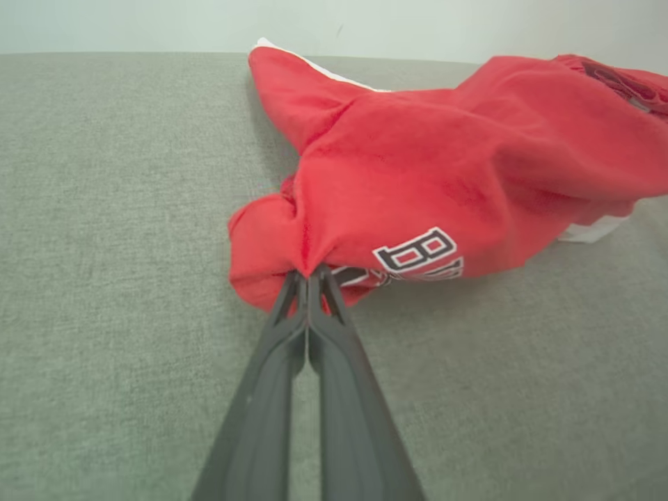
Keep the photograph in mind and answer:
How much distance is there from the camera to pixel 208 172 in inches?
7.69

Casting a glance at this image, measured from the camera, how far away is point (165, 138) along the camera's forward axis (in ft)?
0.687

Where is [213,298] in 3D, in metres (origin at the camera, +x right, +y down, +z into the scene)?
(-0.055, 0.022, 0.148)

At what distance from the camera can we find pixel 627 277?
213 mm

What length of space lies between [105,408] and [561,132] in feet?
0.784

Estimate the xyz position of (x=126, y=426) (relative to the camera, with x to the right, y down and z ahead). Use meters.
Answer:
(-0.076, 0.064, 0.113)

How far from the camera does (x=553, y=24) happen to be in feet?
2.272

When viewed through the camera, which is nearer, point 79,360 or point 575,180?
point 79,360

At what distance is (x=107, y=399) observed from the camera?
0.380ft

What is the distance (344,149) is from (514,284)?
0.118 m

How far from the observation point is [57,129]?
0.199 metres

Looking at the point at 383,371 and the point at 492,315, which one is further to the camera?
the point at 492,315

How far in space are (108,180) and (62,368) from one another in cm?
10.6

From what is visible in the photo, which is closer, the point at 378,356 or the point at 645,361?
the point at 378,356

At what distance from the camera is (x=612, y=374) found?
0.558 ft

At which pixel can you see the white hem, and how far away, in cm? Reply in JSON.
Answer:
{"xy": [587, 233], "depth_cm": 21.3}

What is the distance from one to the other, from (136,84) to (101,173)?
0.401 ft

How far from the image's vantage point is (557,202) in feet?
0.570
